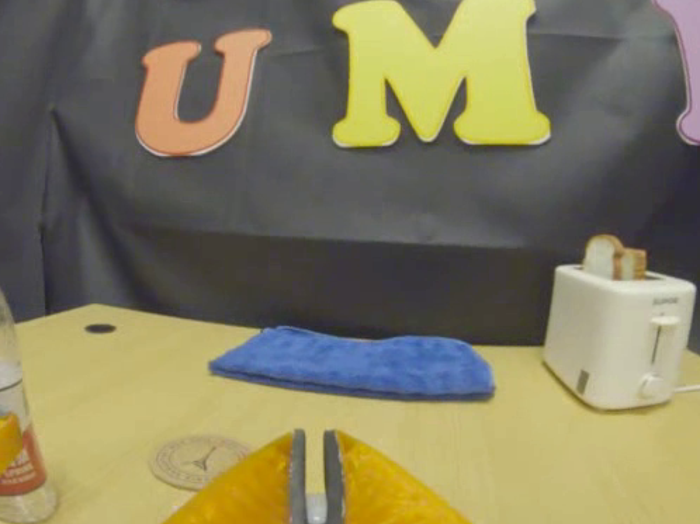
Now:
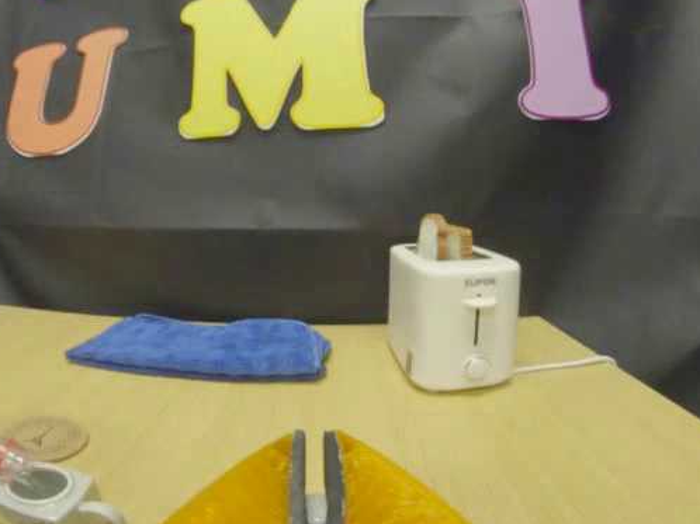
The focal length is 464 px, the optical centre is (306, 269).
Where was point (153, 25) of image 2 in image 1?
[299, 29]
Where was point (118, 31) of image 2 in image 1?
[261, 33]
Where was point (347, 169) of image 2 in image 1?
[510, 186]
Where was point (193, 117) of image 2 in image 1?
[348, 125]
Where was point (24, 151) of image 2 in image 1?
[156, 150]
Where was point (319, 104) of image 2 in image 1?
[484, 119]
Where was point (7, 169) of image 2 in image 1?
[135, 167]
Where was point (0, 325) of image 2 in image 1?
[122, 329]
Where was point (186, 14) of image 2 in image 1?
[338, 19]
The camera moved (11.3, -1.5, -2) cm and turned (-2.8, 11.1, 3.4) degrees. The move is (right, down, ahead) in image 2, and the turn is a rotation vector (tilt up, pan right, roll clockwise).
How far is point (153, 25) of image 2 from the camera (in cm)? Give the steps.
Match in image 1: (299, 29)
Lens distortion: too large to triangulate
Depth by eye ≈ 79.1 cm
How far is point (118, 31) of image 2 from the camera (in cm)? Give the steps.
Match in image 1: (261, 33)
Lens distortion: too large to triangulate
Depth by eye ≈ 81.4 cm
